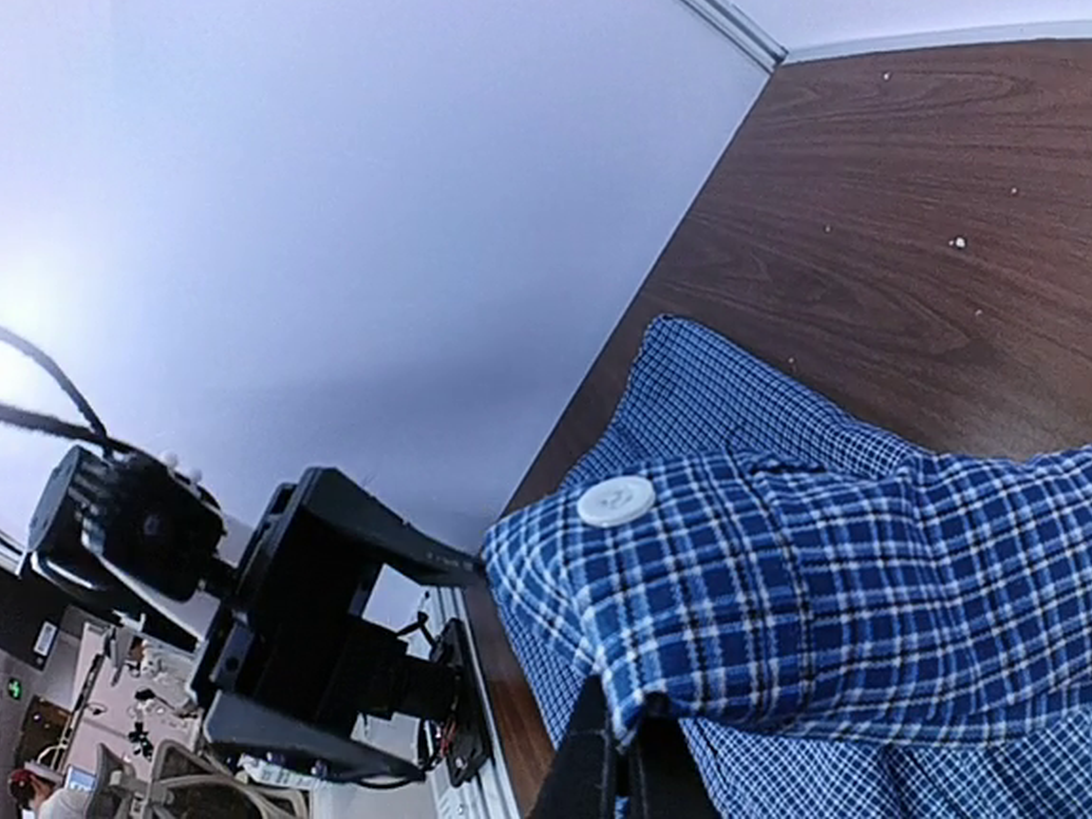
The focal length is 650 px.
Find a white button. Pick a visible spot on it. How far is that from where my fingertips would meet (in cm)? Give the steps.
Where the fingertips would meet: at (620, 704), depth ~ 9.2 cm
White button: at (618, 502), depth ~ 9.9 cm
Forward = object depth - fingertip depth = 9.9 - 9.2 = 0.7 cm
Right of the fingertips ~ 0.0 cm
Down from the fingertips ~ -3.2 cm
Distance = sqrt(forward**2 + right**2 + down**2) = sqrt(0.7**2 + 0.0**2 + (-3.2)**2) = 3.3 cm
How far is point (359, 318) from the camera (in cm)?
63.9
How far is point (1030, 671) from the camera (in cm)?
8.9
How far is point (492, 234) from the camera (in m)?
0.656
